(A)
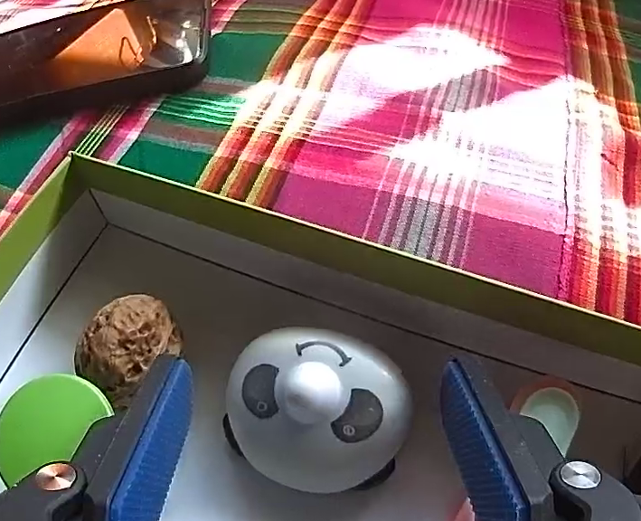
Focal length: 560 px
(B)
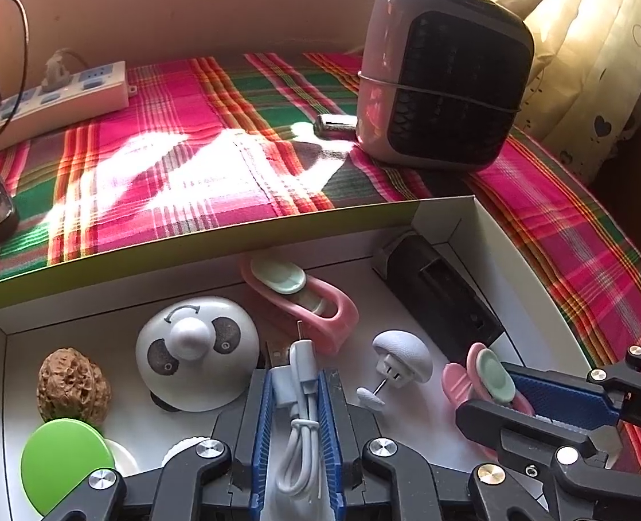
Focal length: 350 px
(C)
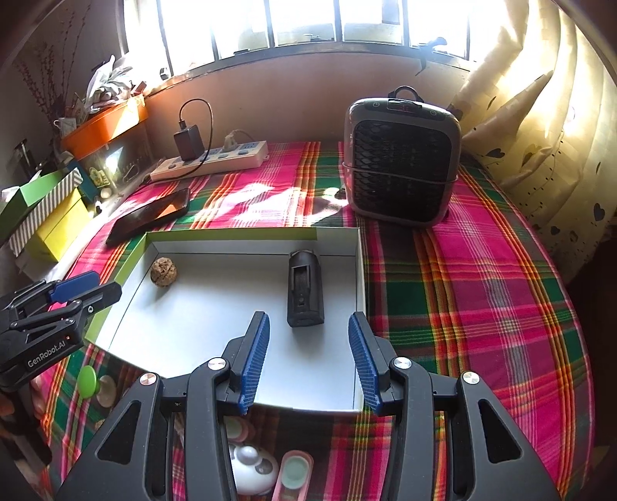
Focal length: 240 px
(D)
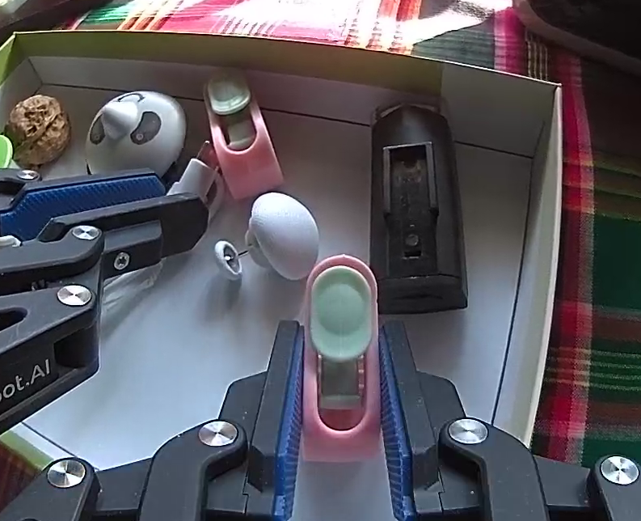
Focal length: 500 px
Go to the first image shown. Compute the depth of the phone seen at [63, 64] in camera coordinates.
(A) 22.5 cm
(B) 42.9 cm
A
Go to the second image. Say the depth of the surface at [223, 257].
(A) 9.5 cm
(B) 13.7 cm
B
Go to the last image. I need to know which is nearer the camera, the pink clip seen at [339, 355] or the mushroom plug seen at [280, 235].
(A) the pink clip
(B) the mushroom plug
A
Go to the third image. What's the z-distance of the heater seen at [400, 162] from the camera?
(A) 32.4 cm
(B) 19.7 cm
B
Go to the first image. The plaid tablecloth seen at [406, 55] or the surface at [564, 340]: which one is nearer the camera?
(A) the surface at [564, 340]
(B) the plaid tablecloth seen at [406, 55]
A
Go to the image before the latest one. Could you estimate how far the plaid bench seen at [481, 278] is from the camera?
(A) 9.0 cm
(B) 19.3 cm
B
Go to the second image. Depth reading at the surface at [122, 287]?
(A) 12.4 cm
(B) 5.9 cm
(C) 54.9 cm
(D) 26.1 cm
A
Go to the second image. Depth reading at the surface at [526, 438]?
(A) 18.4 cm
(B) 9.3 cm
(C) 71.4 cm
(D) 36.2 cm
B
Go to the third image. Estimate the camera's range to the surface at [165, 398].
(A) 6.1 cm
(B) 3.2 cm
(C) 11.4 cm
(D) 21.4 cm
A
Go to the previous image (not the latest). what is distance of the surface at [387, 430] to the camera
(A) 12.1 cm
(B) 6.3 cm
A
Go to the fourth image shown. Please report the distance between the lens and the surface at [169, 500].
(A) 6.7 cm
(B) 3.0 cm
A
